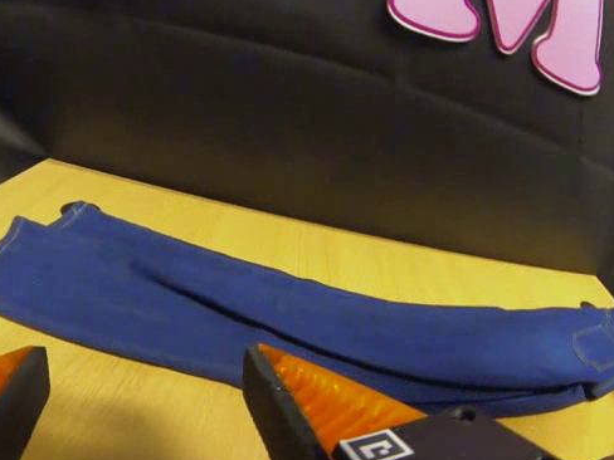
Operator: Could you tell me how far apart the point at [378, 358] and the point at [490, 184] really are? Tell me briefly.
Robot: approx 32.5 cm
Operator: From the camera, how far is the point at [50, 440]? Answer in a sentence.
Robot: Its depth is about 21.9 cm.
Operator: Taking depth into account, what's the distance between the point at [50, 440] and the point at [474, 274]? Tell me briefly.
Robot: 61.5 cm
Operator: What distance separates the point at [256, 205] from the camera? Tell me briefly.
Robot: Close to 59.2 cm.
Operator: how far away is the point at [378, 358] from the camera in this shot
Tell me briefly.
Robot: Approximately 40.1 cm.
